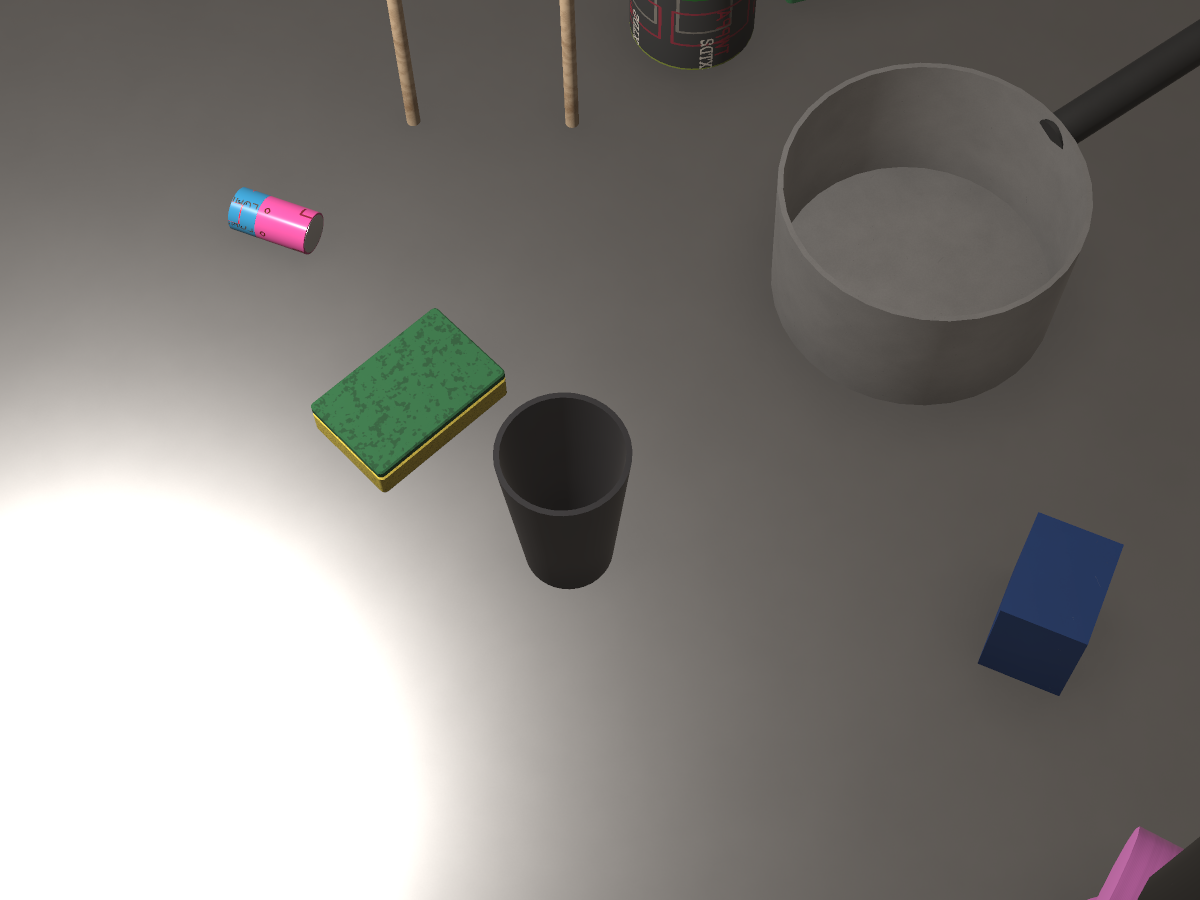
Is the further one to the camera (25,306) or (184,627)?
(25,306)

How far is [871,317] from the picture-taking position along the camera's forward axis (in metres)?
1.023

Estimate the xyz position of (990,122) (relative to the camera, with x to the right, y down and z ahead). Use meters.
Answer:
(0.224, -0.188, 1.110)

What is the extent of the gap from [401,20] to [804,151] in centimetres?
24.2

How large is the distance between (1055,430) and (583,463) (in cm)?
27.3

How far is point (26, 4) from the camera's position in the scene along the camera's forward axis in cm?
123.9

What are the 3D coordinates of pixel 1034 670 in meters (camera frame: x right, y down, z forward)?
(0.224, 0.114, 0.999)

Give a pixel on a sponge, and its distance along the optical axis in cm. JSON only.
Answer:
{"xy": [409, 399], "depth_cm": 107.1}

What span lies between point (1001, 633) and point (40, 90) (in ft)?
2.218

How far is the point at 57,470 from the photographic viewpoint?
1083 millimetres

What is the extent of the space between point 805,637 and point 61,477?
422mm

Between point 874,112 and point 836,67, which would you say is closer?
point 874,112

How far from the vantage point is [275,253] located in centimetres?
114.8

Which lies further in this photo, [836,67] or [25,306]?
[836,67]

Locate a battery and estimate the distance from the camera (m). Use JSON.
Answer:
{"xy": [275, 220], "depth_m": 1.129}

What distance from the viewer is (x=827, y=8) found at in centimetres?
122.8

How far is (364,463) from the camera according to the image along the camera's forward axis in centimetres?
105.9

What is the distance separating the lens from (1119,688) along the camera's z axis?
101.4cm

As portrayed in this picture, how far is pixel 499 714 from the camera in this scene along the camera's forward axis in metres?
1.012
